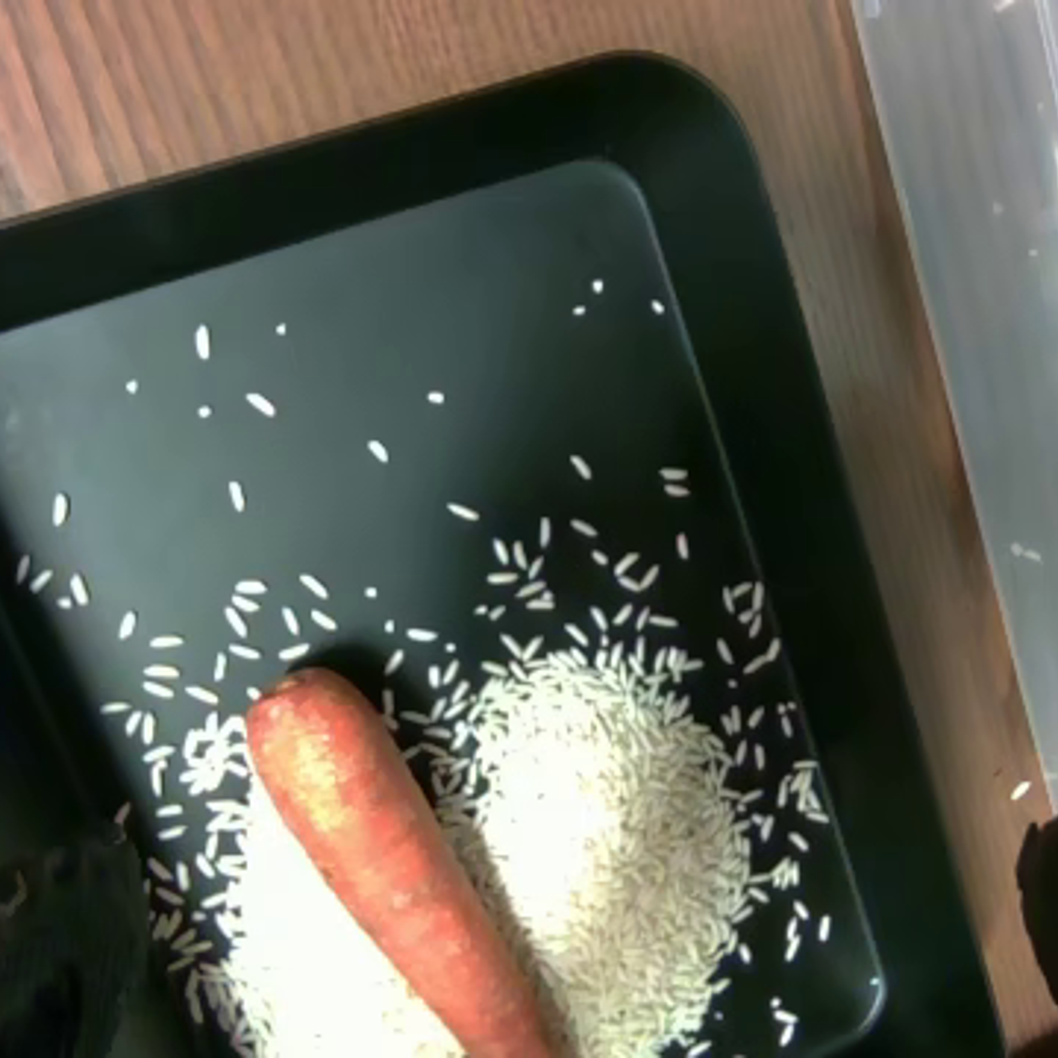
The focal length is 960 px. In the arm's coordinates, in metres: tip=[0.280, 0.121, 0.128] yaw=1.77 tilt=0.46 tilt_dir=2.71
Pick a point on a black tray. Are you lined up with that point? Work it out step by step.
Black tray: at (383, 254)
Going straight down, the gripper lands at: (412, 622)
Error right in the picture: about -0.006 m
Error up in the picture: about 0.084 m
Picture right, in the arm's axes = (cos(yaw), sin(yaw)) = (cos(1.77), sin(1.77)) = (-0.198, 0.980)
Picture up, in the arm's axes = (-sin(yaw), cos(yaw)) = (-0.980, -0.198)
Move = error right * picture right + error up * picture up = -0.006 * (-0.198, 0.980) + 0.084 * (-0.980, -0.198) = (-0.081, -0.023) m
Target = tip + move = (0.280, 0.121) + (-0.081, -0.023) = (0.199, 0.098) m
Distance to move = sqrt((-0.081)^2 + (-0.023)^2) = 0.084 m
Lined up (within 0.02 m)? 0.084 >= 0.02, so no
